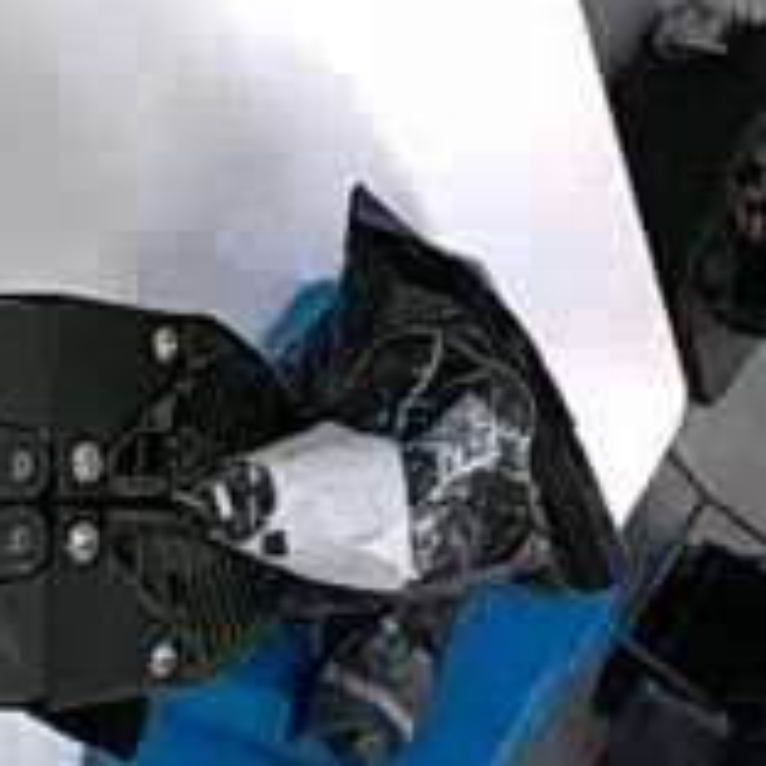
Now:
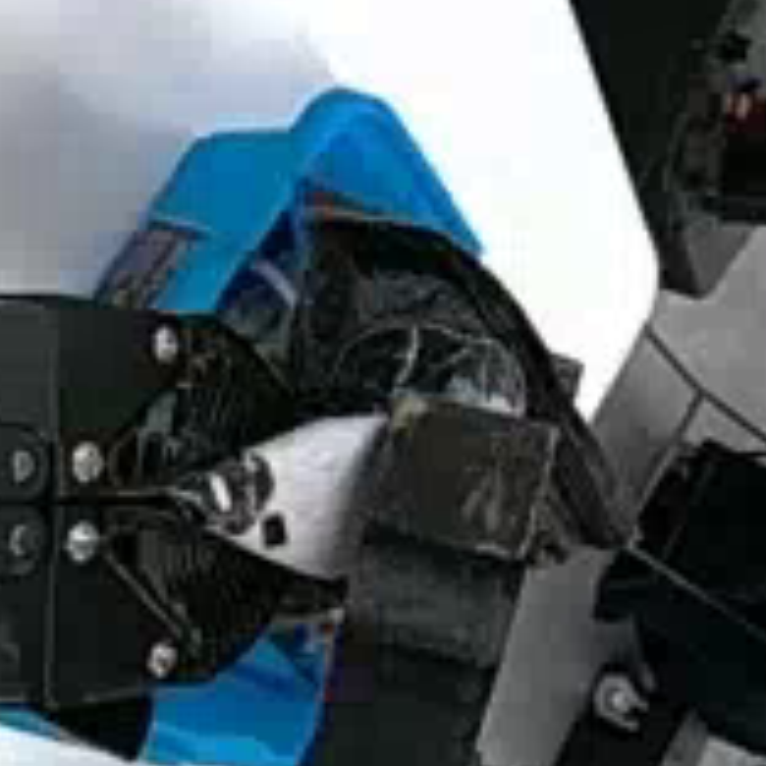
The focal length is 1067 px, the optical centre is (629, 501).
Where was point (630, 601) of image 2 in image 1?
[630, 696]
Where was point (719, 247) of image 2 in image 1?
[730, 357]
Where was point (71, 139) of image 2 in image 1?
[207, 284]
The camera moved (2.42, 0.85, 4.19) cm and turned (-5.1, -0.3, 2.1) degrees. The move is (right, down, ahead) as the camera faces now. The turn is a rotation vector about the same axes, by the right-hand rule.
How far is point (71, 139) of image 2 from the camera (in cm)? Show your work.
In image 1: (207, 284)
Lens distortion: small
Without the rotation = (207, 284) rotated by (5.1, 0.3, -2.1) degrees = (195, 200)
Disparity in x = 195 − 71 = 124 px
Pixels from centre = 195 − 629 = -434 px
Depth = (focal length × move right − pixels from centre × move ahead) / disparity = (1067 × 2.42 − (-434) × 4.19) / 124 = (2582.14 − (-1818.46)) / 124 = 4400.6 / 124 = 35.5 cm
